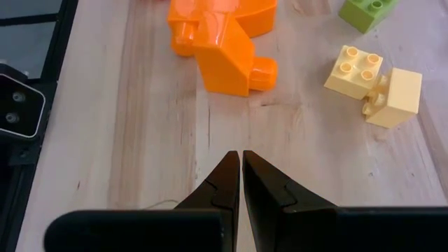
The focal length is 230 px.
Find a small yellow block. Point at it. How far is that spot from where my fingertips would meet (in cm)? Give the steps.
Where the fingertips would meet: at (245, 163), depth ≈ 10.9 cm
Small yellow block: at (352, 79), depth ≈ 17.3 cm
Ahead = object depth − fingertip depth = 17.3 − 10.9 = 6.4 cm
Right of the fingertips ≈ 8.9 cm
Down from the fingertips ≈ -5.3 cm
Distance = √(ahead² + right² + down²) = √(6.4² + 8.9² + (-5.3)²) = 12.2 cm
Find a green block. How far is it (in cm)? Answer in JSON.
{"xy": [362, 12], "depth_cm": 19.8}
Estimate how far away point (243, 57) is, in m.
0.166
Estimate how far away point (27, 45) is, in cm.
24.6
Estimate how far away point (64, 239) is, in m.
0.036
